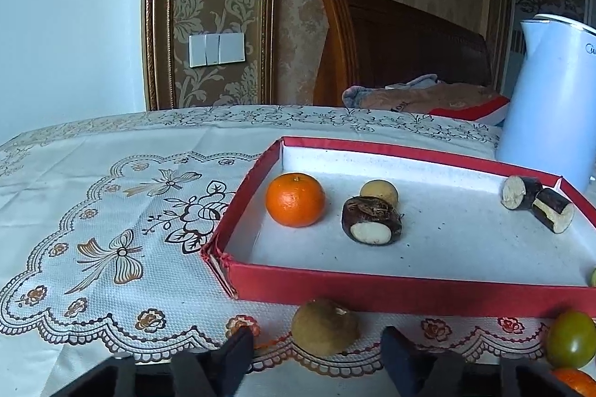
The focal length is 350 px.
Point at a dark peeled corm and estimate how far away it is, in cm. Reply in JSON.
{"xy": [371, 220], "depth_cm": 22.8}
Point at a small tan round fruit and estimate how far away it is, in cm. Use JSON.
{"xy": [324, 327], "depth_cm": 15.6}
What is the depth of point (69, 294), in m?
0.182
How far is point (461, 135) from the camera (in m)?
0.525
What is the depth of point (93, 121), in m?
0.528
